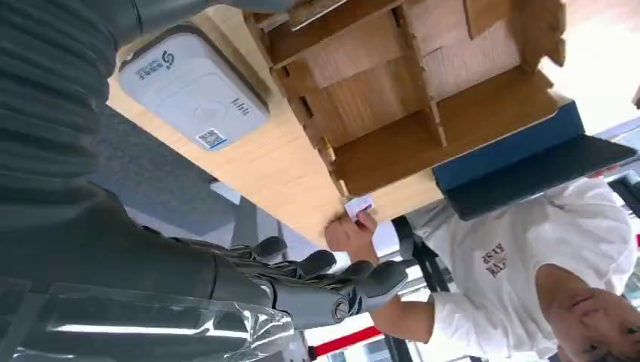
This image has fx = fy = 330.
> From where this photo was taken, how far away is the spot at pixel (555,173)? A rough figure will do.
0.47 m
> The spot at pixel (435,215) is how far from the camera? A rough figure will do.
1.07 m
> Which is nearer to the camera, would you say: the spot at pixel (252,50) or the spot at pixel (323,30)?
the spot at pixel (323,30)
> Tell me the distance from the viewpoint to the spot at pixel (245,53). A rough figure will do.
0.31 m
> distance from camera to the spot at pixel (453,265)? A rough figure will do.
0.95 m
> how far is the spot at pixel (555,173) from the spot at pixel (245,53) in real life
A rough figure will do.
0.45 m
